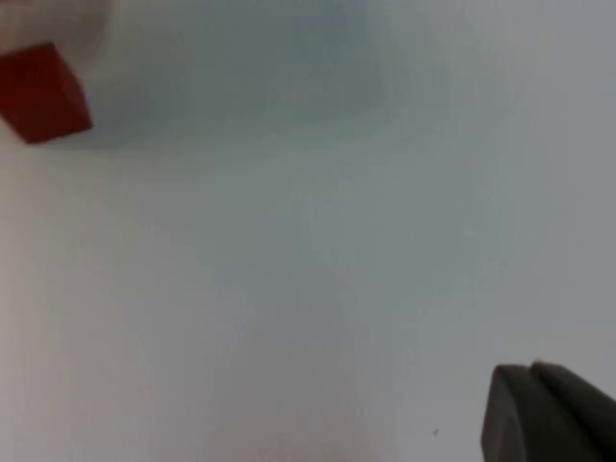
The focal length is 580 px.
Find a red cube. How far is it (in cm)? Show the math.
Pixel: (43, 105)
Opposite edges: (27, 48), (51, 139)
Size in pixels = sqrt((51 - 27)^2 + (139 - 48)^2) = 94 px
Physical size ≈ 6.3 cm
Depth = focal length * physical size / size in pixels = 580 * 6.3 / 94 = 38.9 cm
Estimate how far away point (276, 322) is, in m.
0.37
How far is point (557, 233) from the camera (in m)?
0.38
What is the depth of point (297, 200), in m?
0.40
